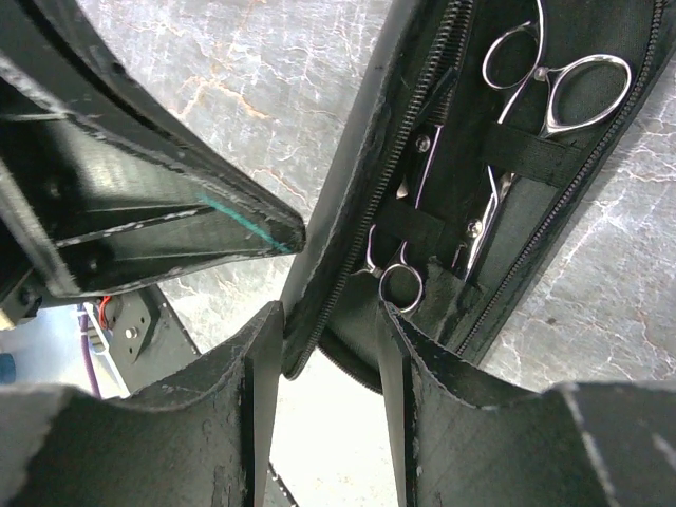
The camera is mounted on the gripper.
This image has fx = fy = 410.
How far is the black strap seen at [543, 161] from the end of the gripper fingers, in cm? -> about 10.1 cm
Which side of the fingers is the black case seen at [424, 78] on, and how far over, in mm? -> right: 28 mm
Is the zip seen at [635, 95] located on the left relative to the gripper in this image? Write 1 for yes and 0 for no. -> 0
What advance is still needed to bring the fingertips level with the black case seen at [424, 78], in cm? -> about 3.8 cm
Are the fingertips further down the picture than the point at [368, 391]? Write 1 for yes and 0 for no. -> 0
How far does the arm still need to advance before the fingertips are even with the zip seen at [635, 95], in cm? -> about 5.3 cm
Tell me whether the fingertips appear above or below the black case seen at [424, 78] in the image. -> below
